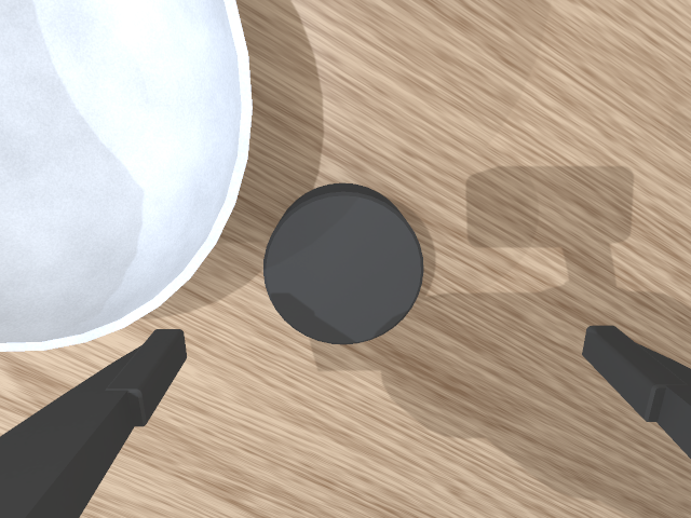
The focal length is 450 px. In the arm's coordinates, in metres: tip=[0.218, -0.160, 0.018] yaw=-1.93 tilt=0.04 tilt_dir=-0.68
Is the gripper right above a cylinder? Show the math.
Cylinder: pixel (342, 264)
Spot straight below the gripper: (368, 269)
Error right in the image ≈ -0.009 m
Error up in the image ≈ 0.002 m
Image right, in the arm's axes = (cos(yaw), sin(yaw)) = (cos(-1.93), sin(-1.93)) = (-0.352, -0.936)
Image up, in the arm's axes = (-sin(yaw), cos(yaw)) = (0.936, -0.352)
Move = error right * image right + error up * image up = -0.009 * (-0.352, -0.936) + 0.002 * (0.936, -0.352) = (0.005, 0.008) m
Goal = tip + move = (0.218, -0.160) + (0.005, 0.008) = (0.223, -0.152) m
Length of the move = sqrt(0.005^2 + 0.008^2) = 0.009 m
Lined up (within 0.02 m)? 0.009 < 0.02, so yes
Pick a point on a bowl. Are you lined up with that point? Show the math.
Bowl: pixel (113, 158)
Spot straight below the gripper: (368, 269)
Error right in the image ≈ -0.097 m
Error up in the image ≈ 0.039 m
Image right, in the arm's axes = (cos(yaw), sin(yaw)) = (cos(-1.93), sin(-1.93)) = (-0.352, -0.936)
Image up, in the arm's axes = (-sin(yaw), cos(yaw)) = (0.936, -0.352)
Move = error right * image right + error up * image up = -0.097 * (-0.352, -0.936) + 0.039 * (0.936, -0.352) = (0.071, 0.077) m
Goal = tip + move = (0.218, -0.160) + (0.071, 0.077) = (0.289, -0.083) m
Length of the move = sqrt(0.071^2 + 0.077^2) = 0.105 m
Lined up (within 0.02 m)? 0.105 >= 0.02, so no
